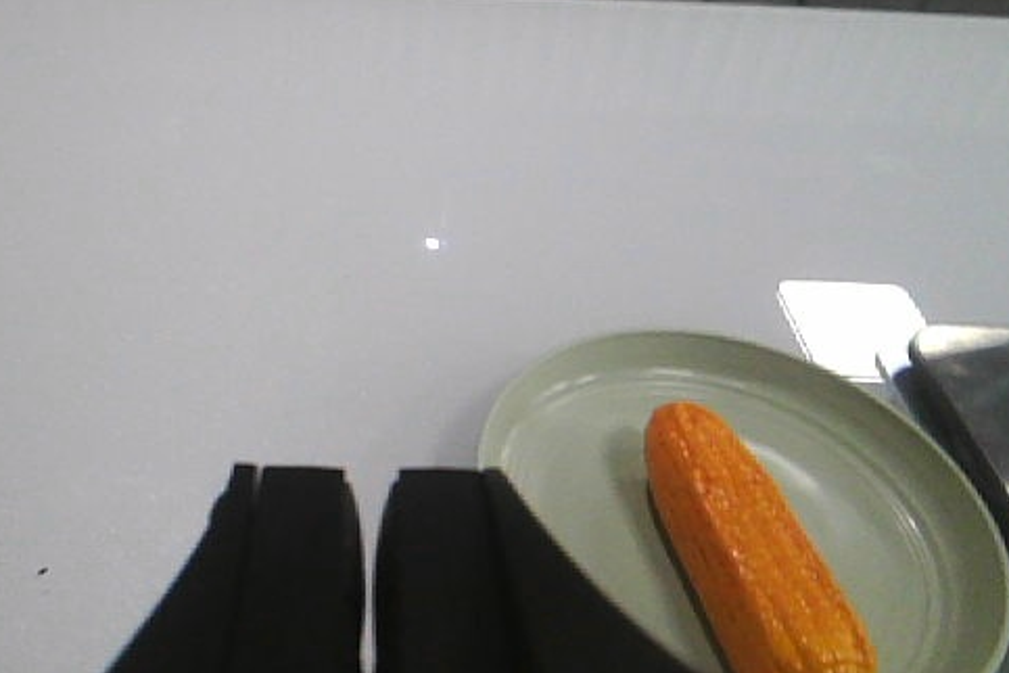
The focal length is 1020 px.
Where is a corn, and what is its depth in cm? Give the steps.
Pixel: (796, 646)
Edges: (698, 601), (804, 535)
Apparent span = √((804 − 698)² + (601 − 535)²) = 125 px
Real span ≈ 4.4 cm
Distance = focal length × real span ÷ apparent span = 1020 × 4.4 ÷ 125 = 35.9 cm
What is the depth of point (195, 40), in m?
0.759
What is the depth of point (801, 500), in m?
0.425
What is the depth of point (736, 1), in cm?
117.8
